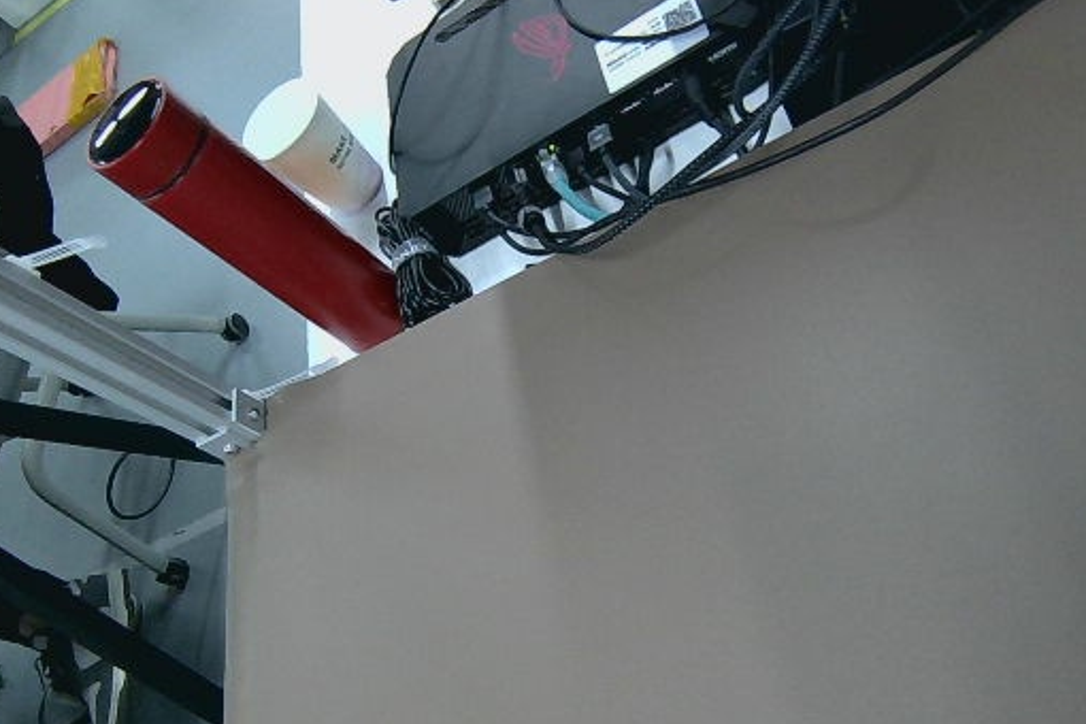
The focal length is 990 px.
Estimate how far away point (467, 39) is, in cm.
73.6
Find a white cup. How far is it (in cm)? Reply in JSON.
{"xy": [297, 139], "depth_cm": 73.9}
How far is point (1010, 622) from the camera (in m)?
0.377
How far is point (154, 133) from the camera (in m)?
0.552
